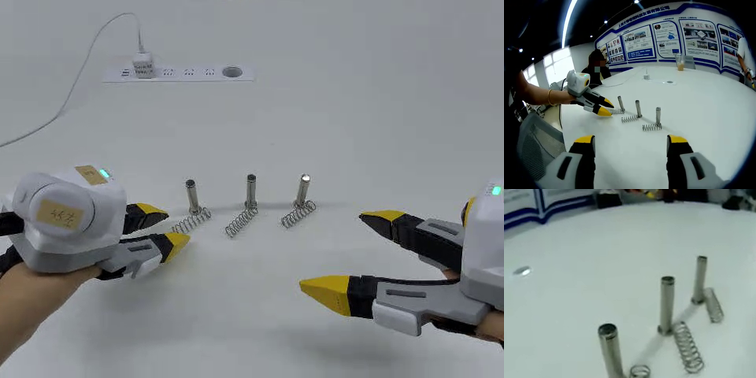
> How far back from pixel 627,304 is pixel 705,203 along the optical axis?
~127.1 centimeters
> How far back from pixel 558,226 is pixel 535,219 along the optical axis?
~117.4 centimeters
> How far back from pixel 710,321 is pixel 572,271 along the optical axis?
~14.5 centimeters
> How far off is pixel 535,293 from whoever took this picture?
~28.5 centimeters
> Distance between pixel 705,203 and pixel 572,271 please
~151.7 centimeters
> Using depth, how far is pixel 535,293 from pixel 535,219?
~208.3 centimeters
